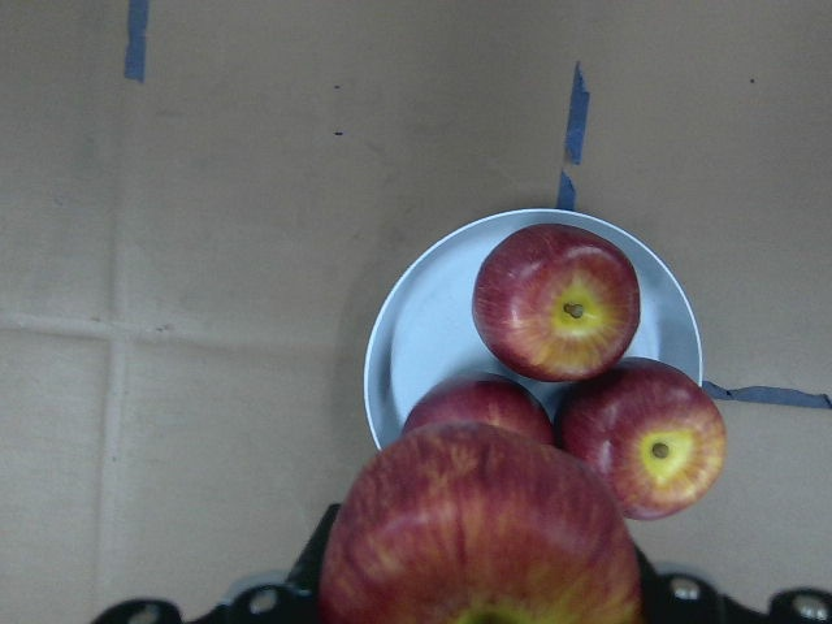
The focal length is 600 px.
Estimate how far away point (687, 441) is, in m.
0.279
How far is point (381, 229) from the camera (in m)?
0.330
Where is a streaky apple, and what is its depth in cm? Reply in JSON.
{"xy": [472, 523], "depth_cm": 10.6}
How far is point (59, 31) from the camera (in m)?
0.309
